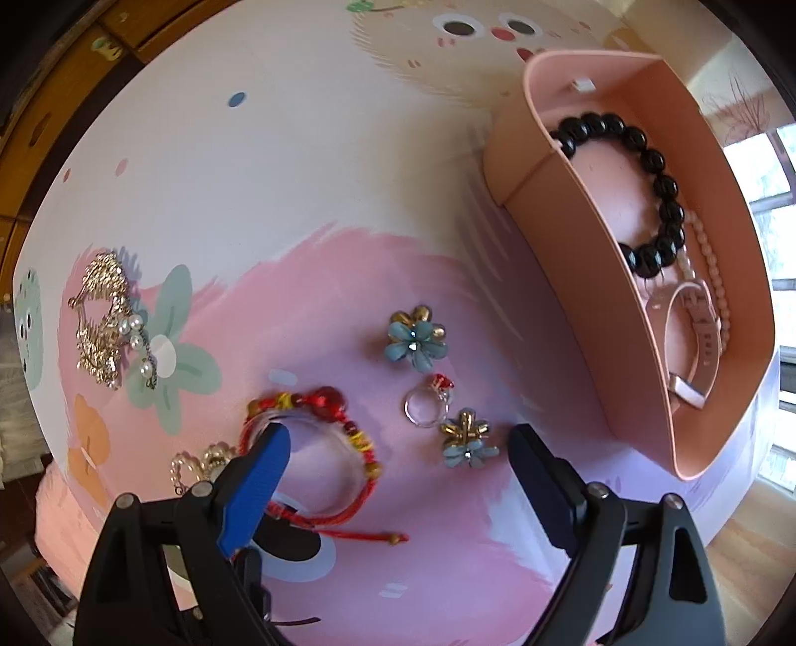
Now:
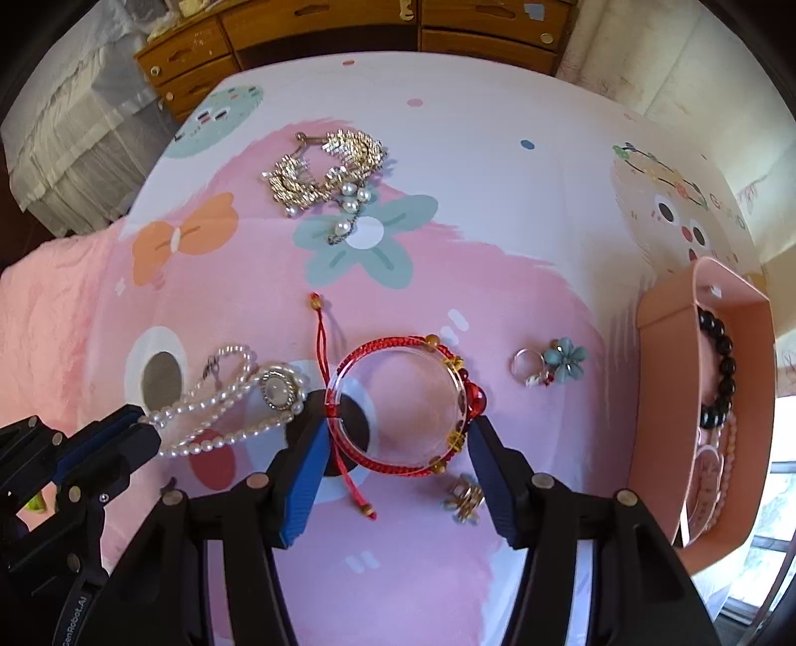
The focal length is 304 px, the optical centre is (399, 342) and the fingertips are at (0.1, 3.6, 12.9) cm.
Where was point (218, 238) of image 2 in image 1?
[104, 438]
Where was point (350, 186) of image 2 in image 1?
[123, 321]
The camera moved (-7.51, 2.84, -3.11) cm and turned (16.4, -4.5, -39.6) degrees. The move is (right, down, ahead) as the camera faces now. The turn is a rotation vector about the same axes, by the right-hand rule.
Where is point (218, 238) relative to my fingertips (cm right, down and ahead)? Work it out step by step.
Same point in image 1: (104, 438)
Lens distortion: too large to triangulate
Depth ≈ 16.0 cm
Right of the camera ≈ -11.5 cm
Down from the camera ≈ -6.6 cm
Offset = (right, down, depth) - fingertips = (-11.5, -6.6, 16.0) - (0.1, 3.6, 12.9) = (-11.6, -10.2, 3.1) cm
Between the fingers? no
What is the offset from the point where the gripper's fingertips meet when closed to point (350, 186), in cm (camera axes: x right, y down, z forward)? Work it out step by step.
Same point in image 1: (123, 321)
Lens distortion: too large to triangulate
Depth ≈ 15.7 cm
Right of the camera ≈ -2.8 cm
Down from the camera ≈ -9.0 cm
Offset = (right, down, depth) - fingertips = (-2.8, -9.0, 15.7) - (0.1, 3.6, 12.9) = (-2.9, -12.6, 2.8) cm
Between the fingers? no
